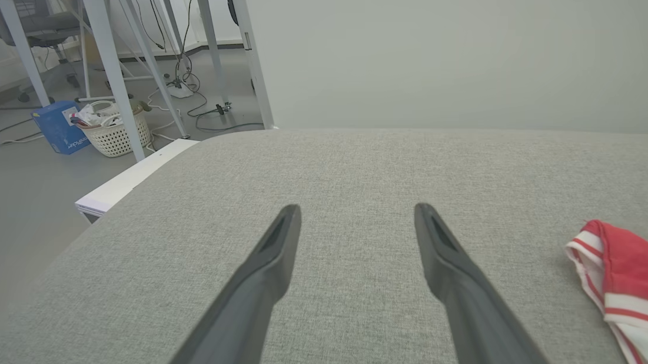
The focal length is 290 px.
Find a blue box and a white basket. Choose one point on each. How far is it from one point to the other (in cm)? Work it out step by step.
Blue box: at (58, 126), depth ≈ 125.8 cm
White basket: at (116, 132), depth ≈ 118.4 cm
Offset across the image ≈ 35.3 cm
Depth offset = 125.8 - 118.4 = 7.4 cm
Distance = √(offset across the image² + depth offset²) = √(35.3² + 7.4²) = 36.1 cm
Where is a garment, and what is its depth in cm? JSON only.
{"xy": [635, 274], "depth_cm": 16.5}
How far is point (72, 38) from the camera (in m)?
1.96
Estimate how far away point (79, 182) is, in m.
1.14
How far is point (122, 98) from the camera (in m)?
0.92
